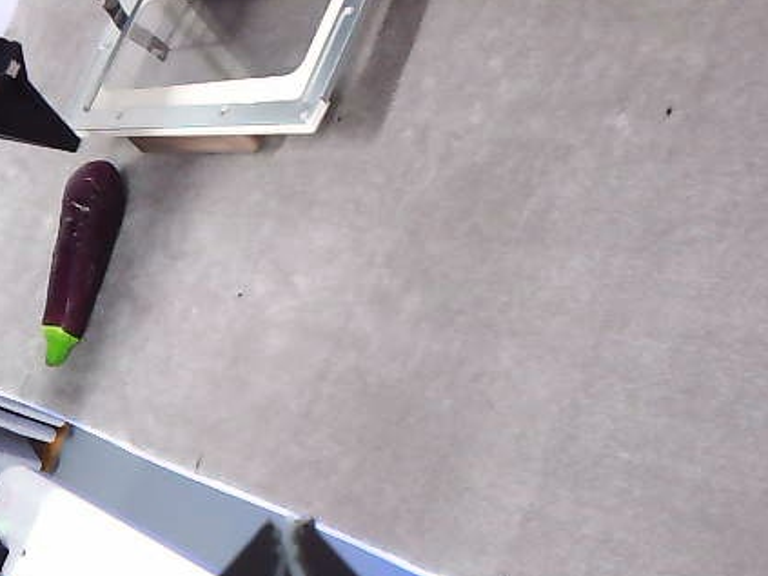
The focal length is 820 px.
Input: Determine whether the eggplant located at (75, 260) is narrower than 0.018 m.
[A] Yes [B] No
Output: B
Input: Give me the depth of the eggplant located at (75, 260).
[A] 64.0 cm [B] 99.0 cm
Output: A
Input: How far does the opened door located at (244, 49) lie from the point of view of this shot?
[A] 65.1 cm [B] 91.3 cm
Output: A
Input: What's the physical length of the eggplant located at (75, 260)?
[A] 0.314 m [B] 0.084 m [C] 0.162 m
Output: C
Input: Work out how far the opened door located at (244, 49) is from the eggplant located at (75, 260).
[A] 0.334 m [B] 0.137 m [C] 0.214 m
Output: C
